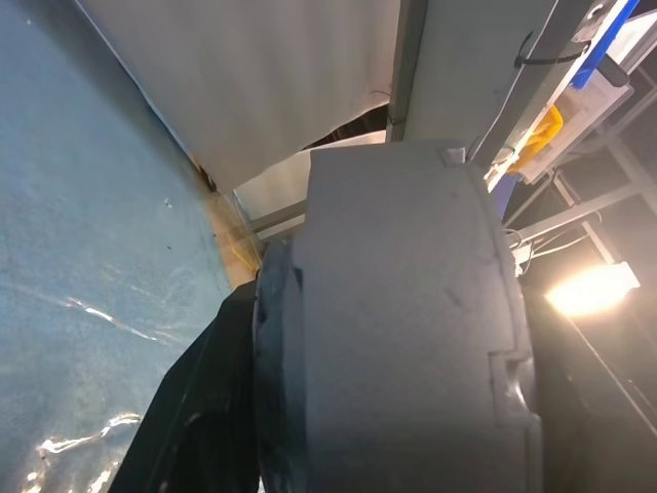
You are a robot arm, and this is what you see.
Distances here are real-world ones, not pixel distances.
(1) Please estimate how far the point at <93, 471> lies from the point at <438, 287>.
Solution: Around 20.9 cm, point to point.
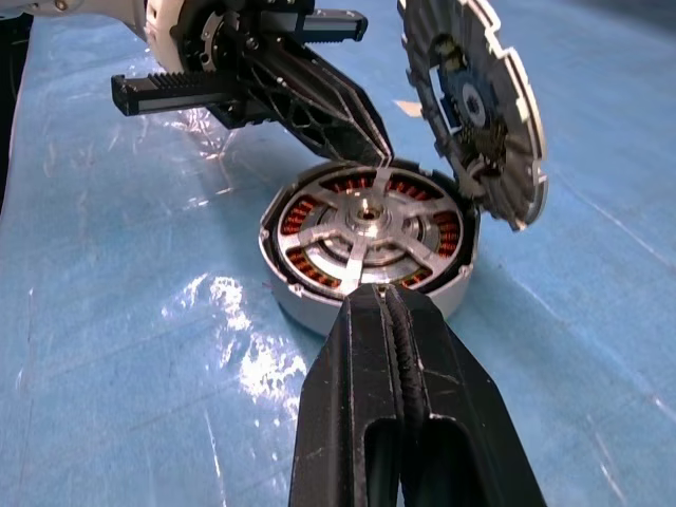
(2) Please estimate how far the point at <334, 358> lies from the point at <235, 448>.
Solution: Around 10.6 cm, point to point.
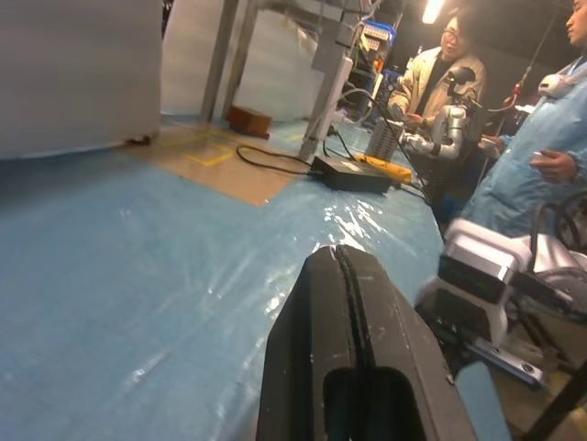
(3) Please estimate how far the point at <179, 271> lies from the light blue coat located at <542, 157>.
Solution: Around 105.2 cm, point to point.
